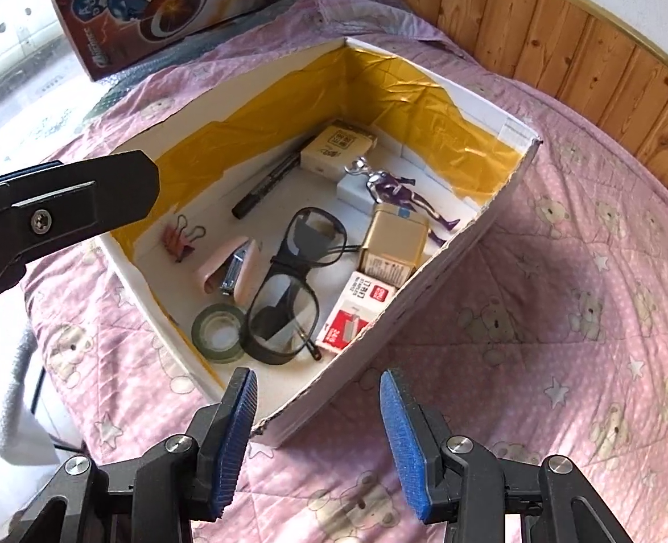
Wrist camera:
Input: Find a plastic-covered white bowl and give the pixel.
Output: Can't see any plastic-covered white bowl
Input: I want to know how far the surface at [310, 227] is from the camera.
Output: Approx. 318 mm
